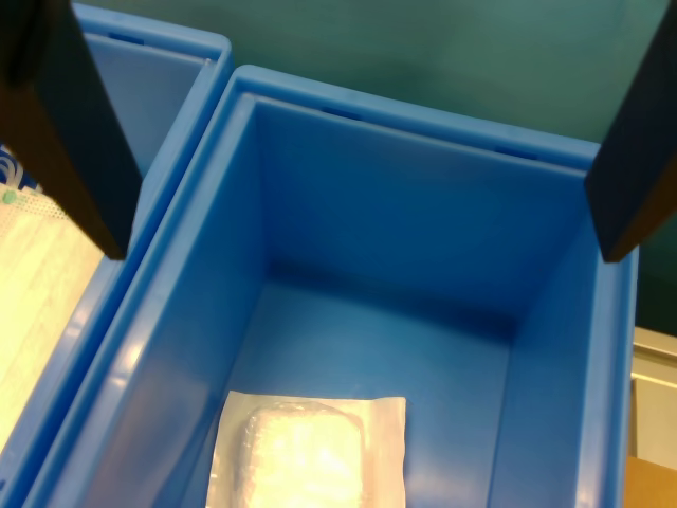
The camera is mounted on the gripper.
Checking: how far is the open-top blue bin at [424, 264] from my camera right now?
1. 64.9 cm 2. 45.2 cm 3. 31.5 cm
3

Please tell me whether the white square cotton packet at [307, 450] or pixel [106, 484] is farther from the camera.
1. the white square cotton packet at [307, 450] 2. pixel [106, 484]
1

Could you check which is nearer to the camera, pixel [21, 458] or pixel [331, 450]?
1. pixel [331, 450] 2. pixel [21, 458]
2

Check whether the distance from the camera to pixel [460, 347] exceeds 20 cm.
1. Yes 2. No
1

does the camera sit more than 54 cm from pixel [386, 428]
1. No 2. Yes
1

So how far away from us is pixel [159, 359] in this picture?
1. 21.1 cm 2. 34.9 cm
1

For this image, determine the depth of pixel [188, 67].
1. 26.3 cm 2. 12.2 cm
1

What's the distance between the open-top blue bin at [424, 264] and the white square cotton packet at [307, 450]?
1. 10.3 cm 2. 6.5 cm 3. 4.1 cm 4. 16.2 cm
1

